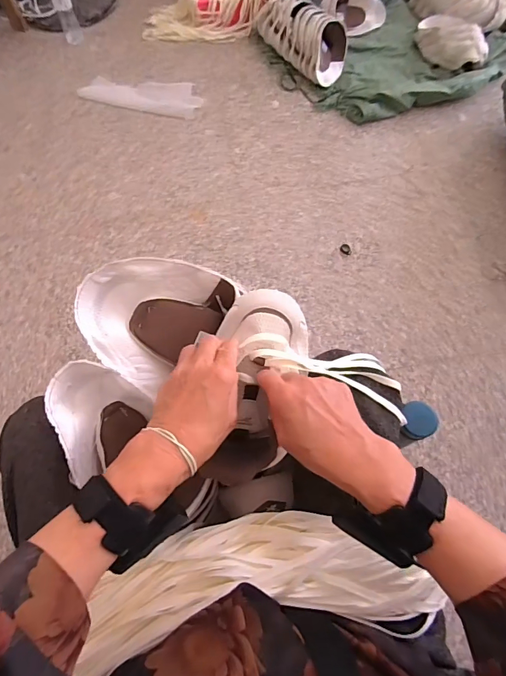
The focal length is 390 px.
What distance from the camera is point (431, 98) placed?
1.262 m

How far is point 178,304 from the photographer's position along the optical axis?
45.5 centimetres

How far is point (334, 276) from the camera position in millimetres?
1042

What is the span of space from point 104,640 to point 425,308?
3.071ft

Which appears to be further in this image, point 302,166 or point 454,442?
point 302,166

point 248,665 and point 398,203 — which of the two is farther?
point 398,203

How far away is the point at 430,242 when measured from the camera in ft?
3.573

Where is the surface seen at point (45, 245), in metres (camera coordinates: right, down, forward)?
(-0.569, -0.253, 1.072)

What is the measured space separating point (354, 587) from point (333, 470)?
0.447ft

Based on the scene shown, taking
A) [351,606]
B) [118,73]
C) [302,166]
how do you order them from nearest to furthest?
[351,606] → [302,166] → [118,73]

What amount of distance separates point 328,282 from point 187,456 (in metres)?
0.799

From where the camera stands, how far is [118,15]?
4.865 ft

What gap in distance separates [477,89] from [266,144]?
2.355ft

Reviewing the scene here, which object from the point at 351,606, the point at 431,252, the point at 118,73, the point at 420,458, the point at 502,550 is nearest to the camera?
the point at 502,550

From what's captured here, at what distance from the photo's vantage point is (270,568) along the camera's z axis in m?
0.385

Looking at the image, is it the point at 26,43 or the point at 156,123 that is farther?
the point at 26,43

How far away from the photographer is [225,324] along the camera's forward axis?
44.5 cm

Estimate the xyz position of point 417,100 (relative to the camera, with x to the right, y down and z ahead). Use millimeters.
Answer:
(524, -760, 1264)

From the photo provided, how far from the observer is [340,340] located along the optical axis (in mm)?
965

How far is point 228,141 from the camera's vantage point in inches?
48.50

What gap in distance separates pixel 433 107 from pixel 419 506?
1.422 metres

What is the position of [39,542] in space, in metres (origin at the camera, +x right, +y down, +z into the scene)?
(-0.147, 0.140, 0.269)

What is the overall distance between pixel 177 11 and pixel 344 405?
172.2 cm
